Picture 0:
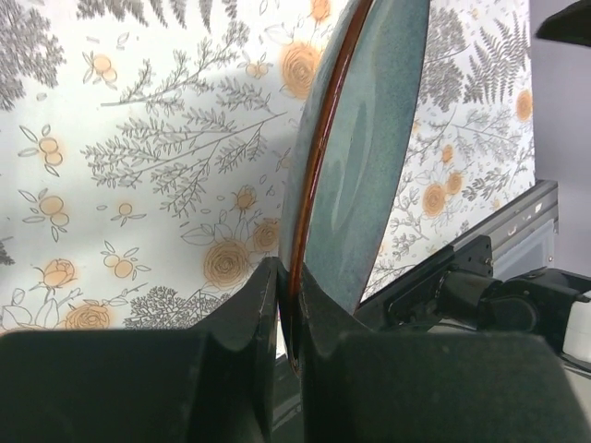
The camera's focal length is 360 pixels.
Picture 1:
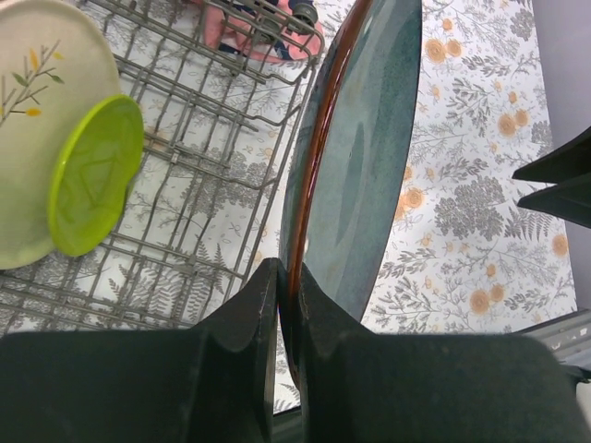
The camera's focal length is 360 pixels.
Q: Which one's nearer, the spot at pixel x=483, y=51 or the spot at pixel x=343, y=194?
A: spot at pixel x=343, y=194
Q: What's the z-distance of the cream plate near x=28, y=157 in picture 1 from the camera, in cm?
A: 27.2
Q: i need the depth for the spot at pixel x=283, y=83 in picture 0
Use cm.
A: 29.6
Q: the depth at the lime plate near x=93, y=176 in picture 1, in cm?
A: 34.5
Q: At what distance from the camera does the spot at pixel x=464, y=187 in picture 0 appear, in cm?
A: 44.9
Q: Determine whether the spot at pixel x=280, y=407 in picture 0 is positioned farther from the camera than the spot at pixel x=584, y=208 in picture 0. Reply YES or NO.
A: NO
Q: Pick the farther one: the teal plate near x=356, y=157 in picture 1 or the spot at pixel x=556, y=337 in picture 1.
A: spot at pixel x=556, y=337 in picture 1
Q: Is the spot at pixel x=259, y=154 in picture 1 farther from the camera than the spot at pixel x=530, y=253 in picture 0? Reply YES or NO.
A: NO
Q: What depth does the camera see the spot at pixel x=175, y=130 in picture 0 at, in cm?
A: 25.7
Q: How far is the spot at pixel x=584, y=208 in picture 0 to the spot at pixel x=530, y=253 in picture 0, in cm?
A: 10.5
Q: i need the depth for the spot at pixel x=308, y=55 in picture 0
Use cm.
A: 30.3
